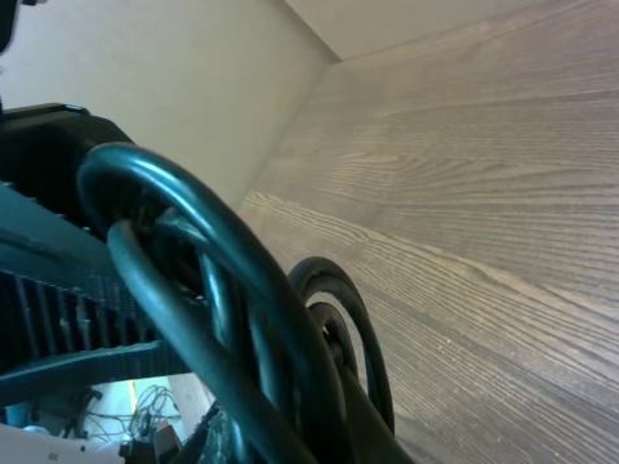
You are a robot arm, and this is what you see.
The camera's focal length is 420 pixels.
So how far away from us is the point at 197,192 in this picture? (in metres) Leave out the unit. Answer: 0.069
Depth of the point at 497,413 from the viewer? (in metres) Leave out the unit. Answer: 0.342
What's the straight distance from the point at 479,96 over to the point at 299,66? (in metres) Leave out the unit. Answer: 0.554
